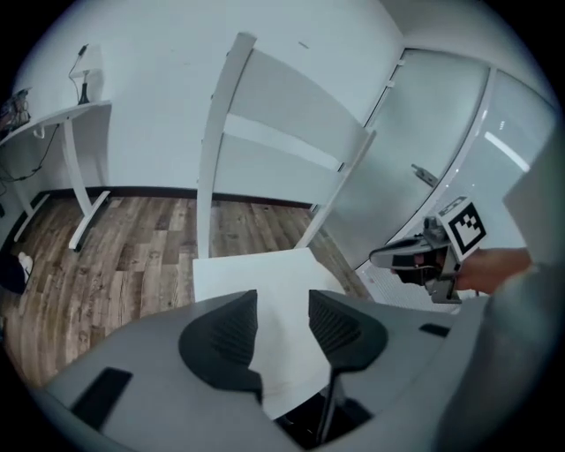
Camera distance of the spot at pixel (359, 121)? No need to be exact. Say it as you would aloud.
one hundred six centimetres
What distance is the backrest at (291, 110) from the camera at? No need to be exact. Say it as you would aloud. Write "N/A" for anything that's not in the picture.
nineteen centimetres
